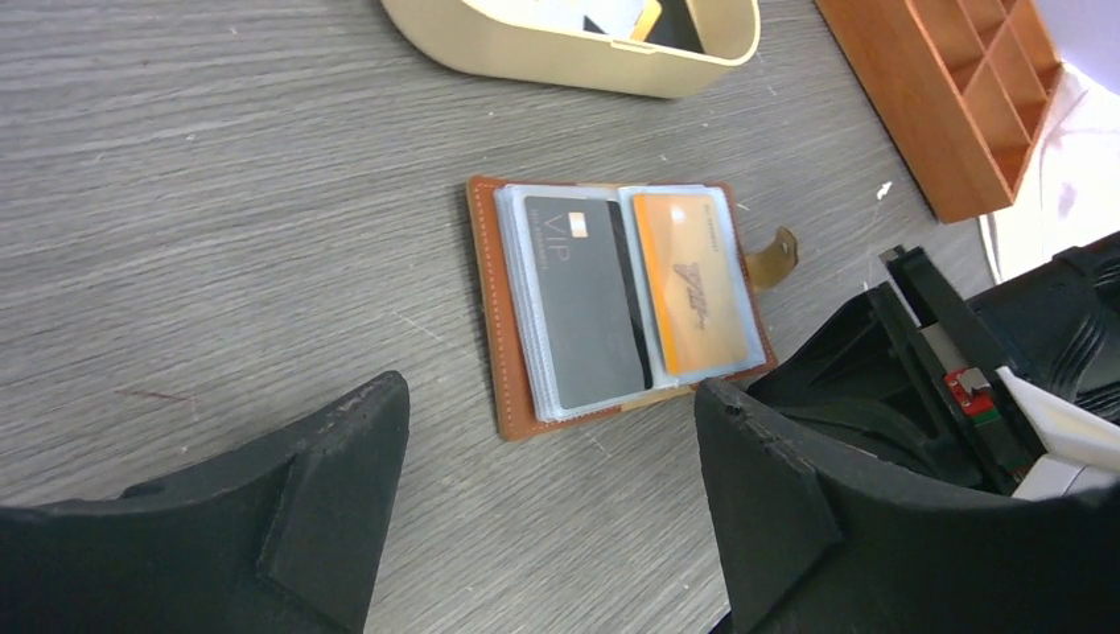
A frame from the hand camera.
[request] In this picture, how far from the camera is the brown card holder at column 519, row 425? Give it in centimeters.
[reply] 21.7
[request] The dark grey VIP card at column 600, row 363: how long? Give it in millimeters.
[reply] 85
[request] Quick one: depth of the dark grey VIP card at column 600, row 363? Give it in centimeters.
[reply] 23.3
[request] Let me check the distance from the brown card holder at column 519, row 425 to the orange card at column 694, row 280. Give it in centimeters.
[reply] 11.3
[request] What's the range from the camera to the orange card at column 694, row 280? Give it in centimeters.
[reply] 27.2
